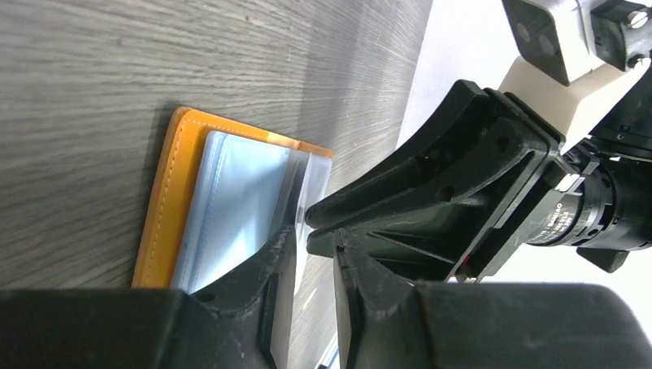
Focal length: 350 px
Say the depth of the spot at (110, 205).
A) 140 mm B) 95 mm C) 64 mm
B)
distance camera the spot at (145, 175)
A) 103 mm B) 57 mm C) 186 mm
A)
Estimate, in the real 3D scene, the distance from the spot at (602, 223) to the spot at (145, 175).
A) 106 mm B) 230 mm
B)
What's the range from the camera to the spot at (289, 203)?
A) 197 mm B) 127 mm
A)
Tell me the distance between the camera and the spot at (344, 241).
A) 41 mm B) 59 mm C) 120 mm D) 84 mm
C)
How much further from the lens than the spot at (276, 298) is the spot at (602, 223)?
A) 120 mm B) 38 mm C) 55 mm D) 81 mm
A)
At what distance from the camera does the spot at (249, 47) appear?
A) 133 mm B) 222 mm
A)
